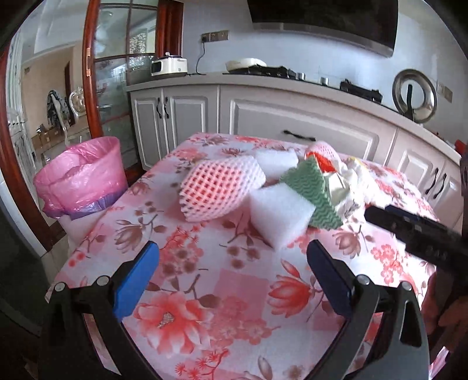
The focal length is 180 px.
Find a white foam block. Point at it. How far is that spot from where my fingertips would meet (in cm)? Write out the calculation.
Where the fingertips would meet: pixel (233, 239), depth: about 13.1 cm
White foam block: pixel (280, 212), depth: about 20.2 cm
Forward = object depth - fingertip depth = 20.2 - 13.1 = 7.1 cm
Right of the fingertips: about 5.4 cm
Down from the fingertips: about -1.1 cm
Distance = sqrt(forward^2 + right^2 + down^2) = sqrt(7.1^2 + 5.4^2 + (-1.1)^2) = 9.0 cm
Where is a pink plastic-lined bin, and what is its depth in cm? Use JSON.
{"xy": [85, 180], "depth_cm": 22.9}
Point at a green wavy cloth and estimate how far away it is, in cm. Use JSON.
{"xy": [306, 180], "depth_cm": 24.2}
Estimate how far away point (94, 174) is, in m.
0.25
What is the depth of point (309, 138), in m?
0.61
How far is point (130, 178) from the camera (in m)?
1.36
